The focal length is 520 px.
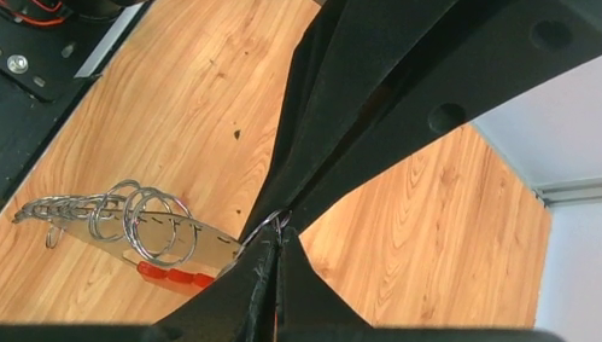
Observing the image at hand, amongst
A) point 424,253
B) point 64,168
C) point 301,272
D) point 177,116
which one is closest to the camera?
point 301,272

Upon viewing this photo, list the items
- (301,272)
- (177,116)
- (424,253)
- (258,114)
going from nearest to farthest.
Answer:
(301,272), (177,116), (258,114), (424,253)

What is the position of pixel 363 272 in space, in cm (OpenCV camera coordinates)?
(7.0, 11.3, 57.8)

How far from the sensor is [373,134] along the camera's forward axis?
0.449 ft

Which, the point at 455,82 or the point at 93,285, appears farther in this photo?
the point at 93,285

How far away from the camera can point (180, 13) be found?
47.8 cm

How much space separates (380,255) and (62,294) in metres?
0.35

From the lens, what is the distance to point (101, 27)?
421mm

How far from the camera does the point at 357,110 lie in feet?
0.44

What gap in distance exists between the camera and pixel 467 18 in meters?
0.11

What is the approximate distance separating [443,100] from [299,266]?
5.4 centimetres

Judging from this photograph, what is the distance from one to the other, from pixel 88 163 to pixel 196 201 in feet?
0.32

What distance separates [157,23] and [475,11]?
1.314ft

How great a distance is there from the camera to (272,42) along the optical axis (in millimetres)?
544

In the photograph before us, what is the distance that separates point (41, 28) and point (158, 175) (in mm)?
144

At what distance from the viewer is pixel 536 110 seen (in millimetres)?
775

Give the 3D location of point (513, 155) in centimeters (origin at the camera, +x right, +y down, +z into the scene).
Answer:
(36.0, -2.7, 87.9)

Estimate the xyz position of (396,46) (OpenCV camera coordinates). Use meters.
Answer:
(0.022, -0.029, 0.120)

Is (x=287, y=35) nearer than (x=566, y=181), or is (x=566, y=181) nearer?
(x=287, y=35)

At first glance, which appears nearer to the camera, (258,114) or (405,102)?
(405,102)

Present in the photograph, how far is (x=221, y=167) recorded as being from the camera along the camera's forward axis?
483 mm

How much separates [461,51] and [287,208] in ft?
0.23

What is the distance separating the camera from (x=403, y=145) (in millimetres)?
138
